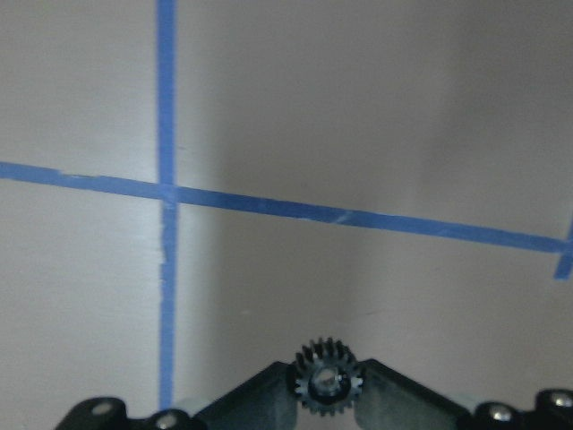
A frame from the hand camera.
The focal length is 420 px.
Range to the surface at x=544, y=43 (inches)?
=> about 8.5 inches
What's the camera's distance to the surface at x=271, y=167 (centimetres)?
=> about 23.6 centimetres
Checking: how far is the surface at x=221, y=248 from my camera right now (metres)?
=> about 0.250 metres
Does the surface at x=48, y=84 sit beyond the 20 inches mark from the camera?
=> no
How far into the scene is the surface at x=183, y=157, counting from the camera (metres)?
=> about 0.235 metres
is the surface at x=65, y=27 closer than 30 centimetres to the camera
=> yes
